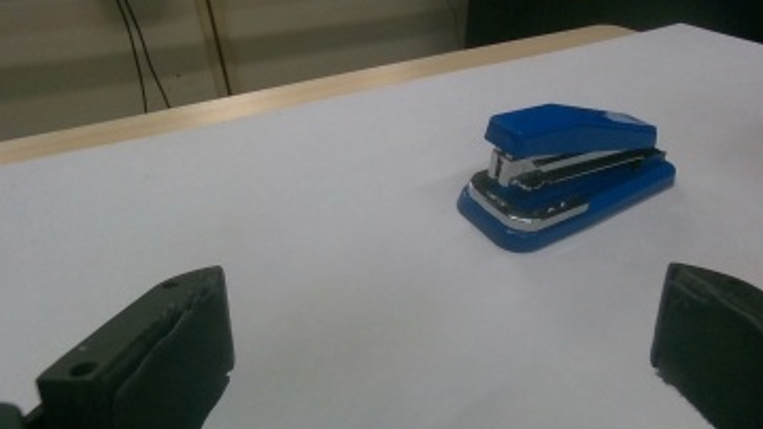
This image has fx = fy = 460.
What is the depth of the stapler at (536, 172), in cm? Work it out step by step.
Physical size ~ 11.3 cm
Endpoints: (460, 208), (644, 123)
Size in the image = sqrt((644 - 460)**2 + (208 - 123)**2) = 203 px
Depth = focal length * physical size / size in the image = 460 * 11.3 / 203 = 25.6 cm
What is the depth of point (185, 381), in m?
0.075
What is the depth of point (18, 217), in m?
0.254
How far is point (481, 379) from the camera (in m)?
0.179
